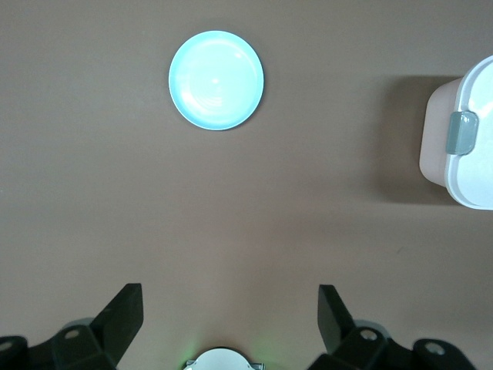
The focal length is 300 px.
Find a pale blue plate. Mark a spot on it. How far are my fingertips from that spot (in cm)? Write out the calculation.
Where the fingertips would meet: pixel (230, 301), depth ≈ 16.4 cm
Pale blue plate: pixel (216, 79), depth ≈ 59.0 cm
Forward = object depth - fingertip depth = 59.0 - 16.4 = 42.6 cm
Right of the fingertips ≈ -5.3 cm
Down from the fingertips ≈ -27.7 cm
Straight-line distance = √(forward² + right² + down²) = √(42.6² + (-5.3)² + (-27.7)²) = 51.1 cm
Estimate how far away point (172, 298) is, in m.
0.691
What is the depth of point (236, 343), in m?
0.710
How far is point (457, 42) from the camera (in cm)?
56.9
